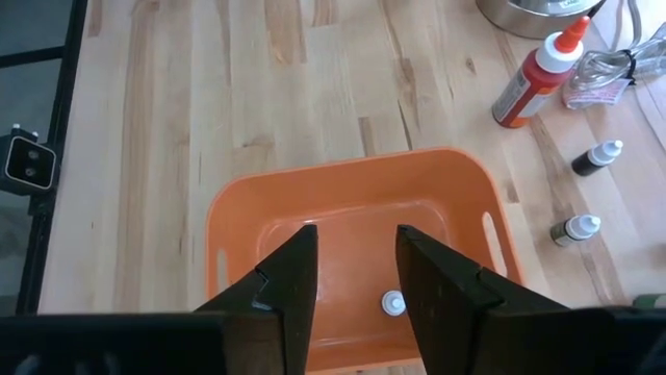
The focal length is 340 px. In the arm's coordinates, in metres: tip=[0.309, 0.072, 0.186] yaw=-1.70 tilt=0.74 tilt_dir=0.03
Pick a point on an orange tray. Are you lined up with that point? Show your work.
Orange tray: at (424, 189)
Spot straight below the gripper: (374, 289)
Gap right in the image ≈ 0.046 m
Gap up in the image ≈ 0.082 m
Image right, in the arm's axes = (cos(yaw), sin(yaw)) = (cos(-1.70), sin(-1.70)) = (-0.129, -0.992)
Image up, in the arm's axes = (-sin(yaw), cos(yaw)) = (0.992, -0.129)
Move = gap right × image right + gap up × image up = 0.046 × (-0.129, -0.992) + 0.082 × (0.992, -0.129) = (0.075, -0.056) m
New position = tip + move = (0.309, 0.072) + (0.075, -0.056) = (0.384, 0.016) m
Distance to move = √(0.075² + (-0.056)²) = 0.094 m
Lined up (within 0.02 m)? 0.094 ≥ 0.02, so no
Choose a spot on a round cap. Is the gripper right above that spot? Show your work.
Round cap: at (584, 225)
Spot straight below the gripper: (374, 289)
Gap right in the image ≈ 0.163 m
Gap up in the image ≈ 0.043 m
Image right, in the arm's axes = (cos(yaw), sin(yaw)) = (cos(-1.70), sin(-1.70)) = (-0.129, -0.992)
Image up, in the arm's axes = (-sin(yaw), cos(yaw)) = (0.992, -0.129)
Move = gap right × image right + gap up × image up = 0.163 × (-0.129, -0.992) + 0.043 × (0.992, -0.129) = (0.022, -0.167) m
New position = tip + move = (0.309, 0.072) + (0.022, -0.167) = (0.331, -0.095) m
Distance to move = √(0.022² + (-0.167)²) = 0.168 m
Lined up (within 0.02 m)? 0.168 ≥ 0.02, so no
